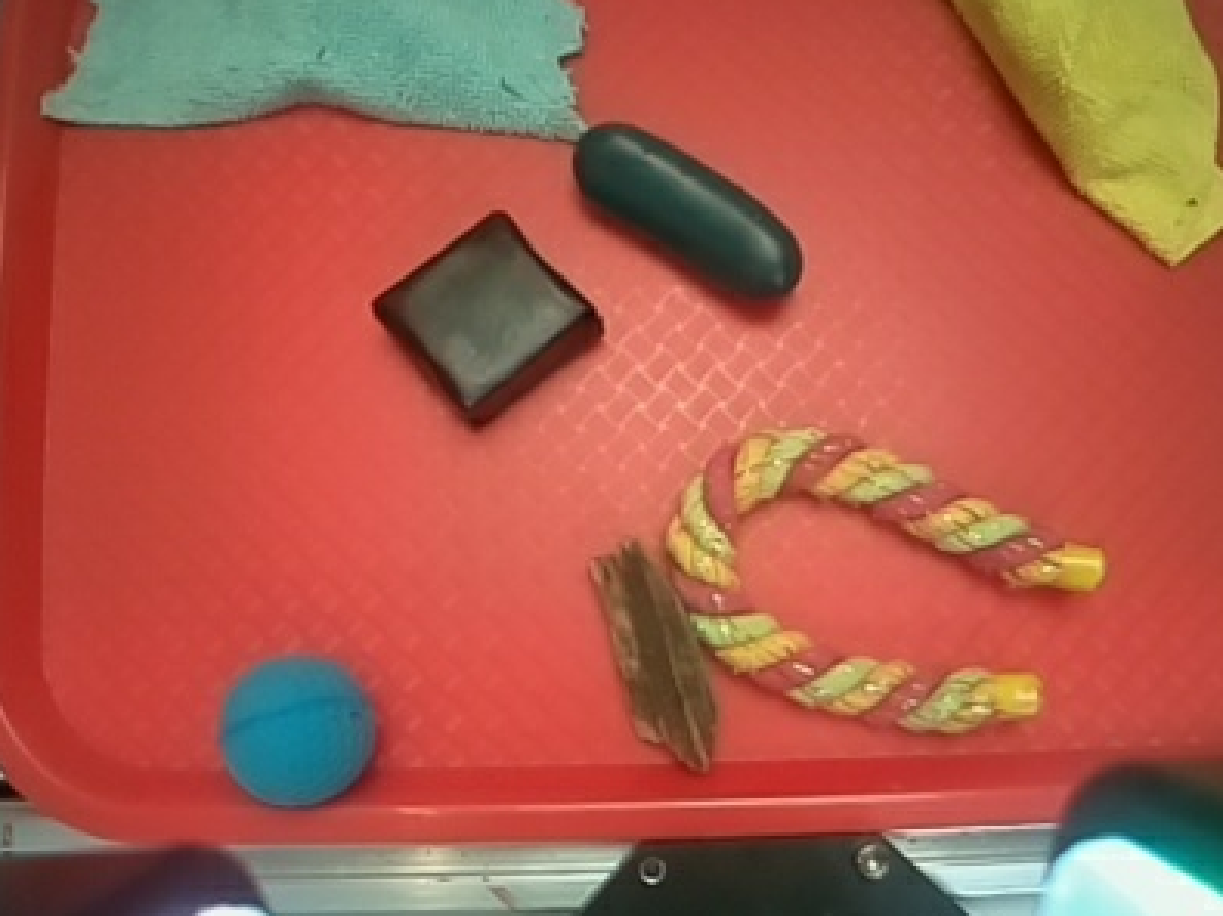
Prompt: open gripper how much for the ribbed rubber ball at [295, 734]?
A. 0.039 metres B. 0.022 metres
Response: A. 0.039 metres

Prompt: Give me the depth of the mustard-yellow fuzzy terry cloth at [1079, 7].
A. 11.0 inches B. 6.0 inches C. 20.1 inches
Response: A. 11.0 inches

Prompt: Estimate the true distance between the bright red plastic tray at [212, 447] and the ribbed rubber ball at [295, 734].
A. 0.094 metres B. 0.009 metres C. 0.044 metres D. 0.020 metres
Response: A. 0.094 metres

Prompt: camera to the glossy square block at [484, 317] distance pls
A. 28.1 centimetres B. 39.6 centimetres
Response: A. 28.1 centimetres

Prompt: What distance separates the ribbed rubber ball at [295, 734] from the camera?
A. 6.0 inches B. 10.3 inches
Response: B. 10.3 inches

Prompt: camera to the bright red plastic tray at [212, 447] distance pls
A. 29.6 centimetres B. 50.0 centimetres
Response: A. 29.6 centimetres

